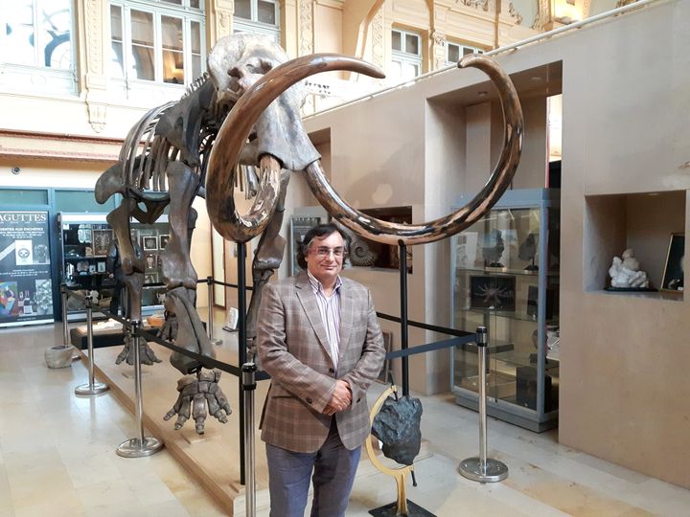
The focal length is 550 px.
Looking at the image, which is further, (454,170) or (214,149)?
(454,170)

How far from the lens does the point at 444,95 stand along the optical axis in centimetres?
487

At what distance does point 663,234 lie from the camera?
12.9ft

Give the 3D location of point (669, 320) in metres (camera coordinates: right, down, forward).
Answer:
(2.01, 0.38, 3.38)

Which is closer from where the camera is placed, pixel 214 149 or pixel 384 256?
pixel 214 149

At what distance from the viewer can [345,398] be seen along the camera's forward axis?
6.69 ft

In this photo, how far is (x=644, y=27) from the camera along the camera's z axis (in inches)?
135

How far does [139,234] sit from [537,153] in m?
7.50

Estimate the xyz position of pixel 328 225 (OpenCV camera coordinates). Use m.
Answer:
(-0.07, -0.13, 2.18)

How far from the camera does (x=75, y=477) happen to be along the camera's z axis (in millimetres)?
3559

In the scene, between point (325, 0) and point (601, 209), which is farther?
point (325, 0)

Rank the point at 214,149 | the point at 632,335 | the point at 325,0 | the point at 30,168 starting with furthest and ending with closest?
1. the point at 325,0
2. the point at 30,168
3. the point at 632,335
4. the point at 214,149

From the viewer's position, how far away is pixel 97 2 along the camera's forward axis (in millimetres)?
9391

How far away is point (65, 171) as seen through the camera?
380 inches

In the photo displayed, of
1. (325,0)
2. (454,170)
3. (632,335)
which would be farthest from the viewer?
(325,0)

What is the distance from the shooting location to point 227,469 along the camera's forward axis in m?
3.37

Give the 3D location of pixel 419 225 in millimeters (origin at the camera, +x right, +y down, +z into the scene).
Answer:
(420, -187, 3080)

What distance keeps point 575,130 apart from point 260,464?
3110 mm

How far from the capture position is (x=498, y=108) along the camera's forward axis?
5.09m

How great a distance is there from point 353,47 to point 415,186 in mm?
7329

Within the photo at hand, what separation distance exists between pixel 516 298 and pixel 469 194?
3.64 ft

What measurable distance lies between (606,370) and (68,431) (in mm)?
4087

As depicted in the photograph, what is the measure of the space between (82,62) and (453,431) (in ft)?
28.8
